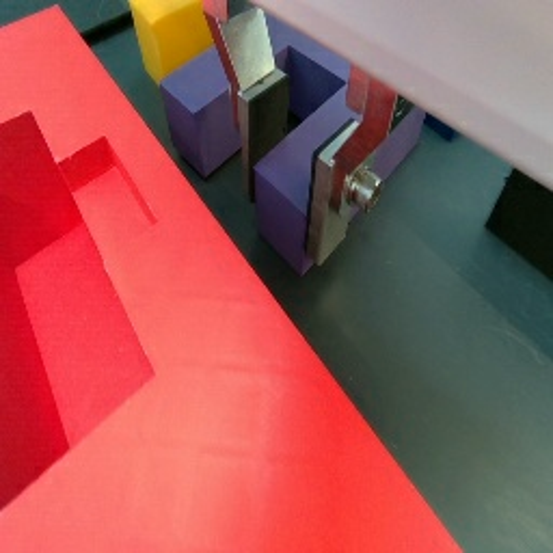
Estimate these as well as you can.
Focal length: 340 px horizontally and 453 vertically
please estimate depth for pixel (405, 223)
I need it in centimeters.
~16.5 centimeters
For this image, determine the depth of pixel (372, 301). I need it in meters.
~0.145 meters
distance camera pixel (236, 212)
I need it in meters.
~0.172 meters
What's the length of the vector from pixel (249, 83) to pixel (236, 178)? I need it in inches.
~2.3 inches
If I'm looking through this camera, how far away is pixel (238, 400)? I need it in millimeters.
~72 millimeters
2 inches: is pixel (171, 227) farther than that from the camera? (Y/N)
Y
